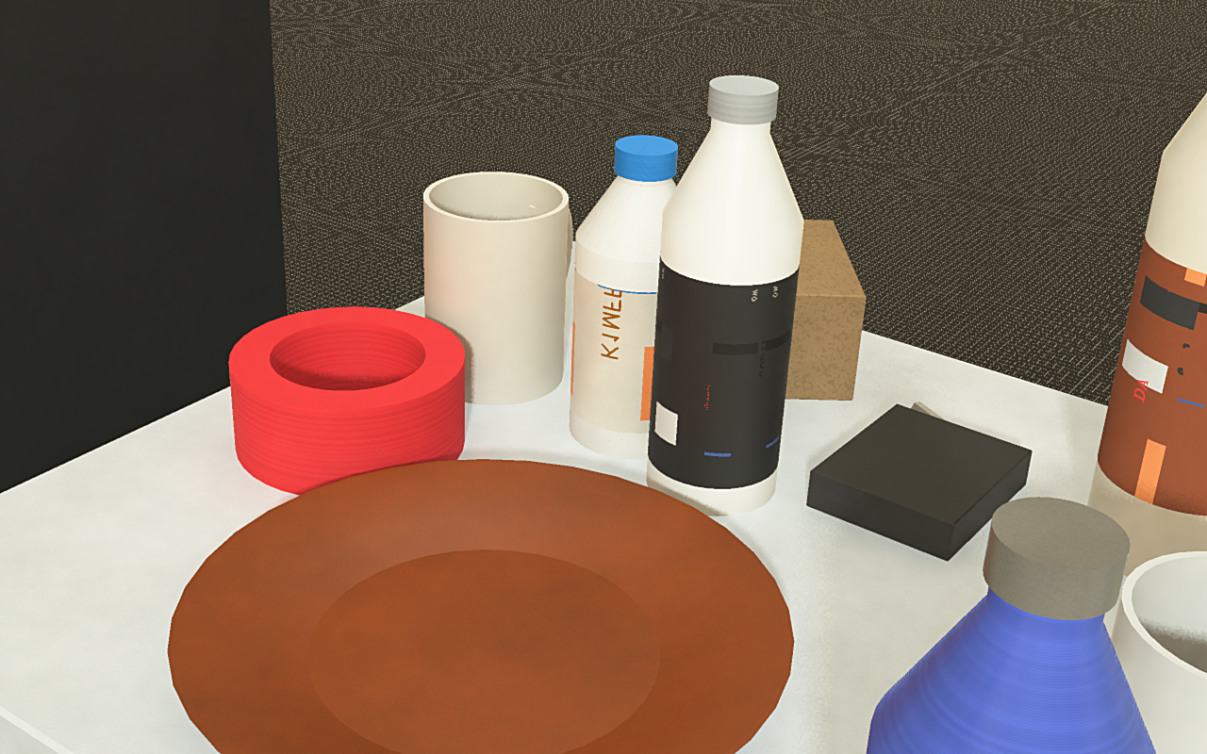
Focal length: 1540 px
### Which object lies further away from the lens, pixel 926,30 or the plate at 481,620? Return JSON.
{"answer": "pixel 926,30"}

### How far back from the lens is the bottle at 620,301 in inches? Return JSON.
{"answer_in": 29.0}

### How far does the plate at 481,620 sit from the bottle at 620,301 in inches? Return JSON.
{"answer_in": 7.0}

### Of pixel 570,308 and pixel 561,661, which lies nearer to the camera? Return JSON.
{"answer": "pixel 561,661"}

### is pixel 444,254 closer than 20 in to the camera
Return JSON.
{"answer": false}

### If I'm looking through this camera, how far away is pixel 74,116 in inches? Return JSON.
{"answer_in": 40.4}

